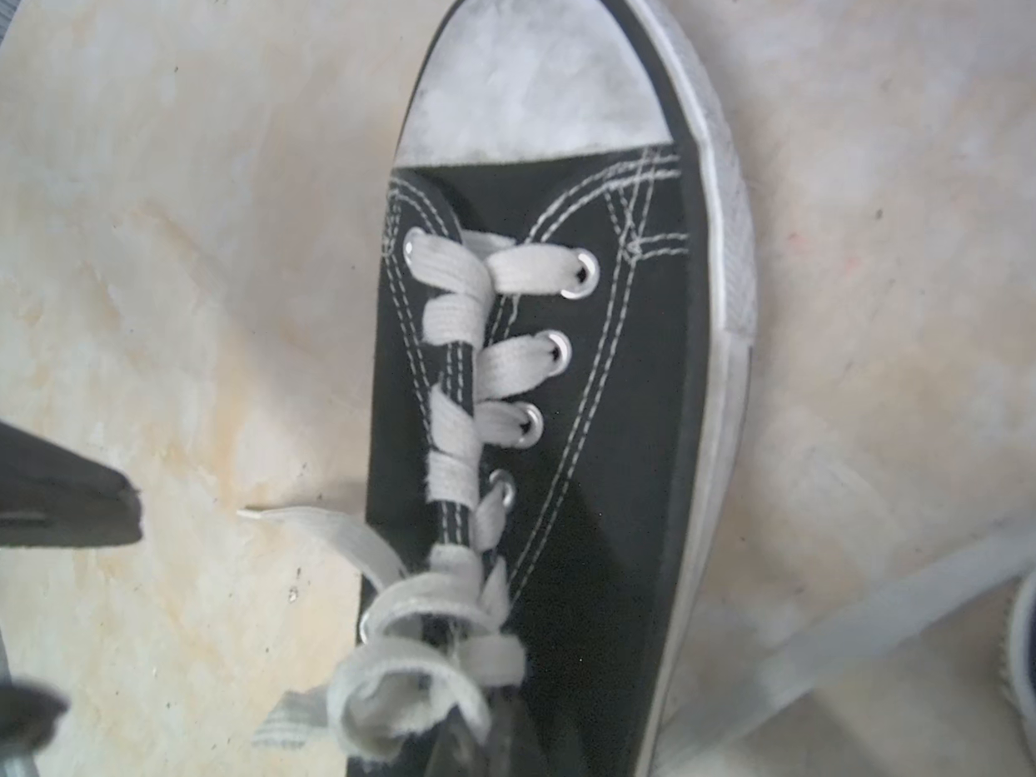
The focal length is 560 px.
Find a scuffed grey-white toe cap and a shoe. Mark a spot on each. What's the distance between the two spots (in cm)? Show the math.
Scuffed grey-white toe cap: pixel (534, 86), depth ≈ 11.9 cm
Shoe: pixel (567, 239), depth ≈ 11.3 cm
Offset in the image plane ≈ 3.3 cm
Depth offset = 11.9 − 11.3 = 0.6 cm
Straight-line distance = √(offset in the image plane² + depth offset²) = √(3.3² + 0.6²) = 3.4 cm
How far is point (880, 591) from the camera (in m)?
0.11
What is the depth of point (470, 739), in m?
0.08
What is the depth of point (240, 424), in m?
0.21
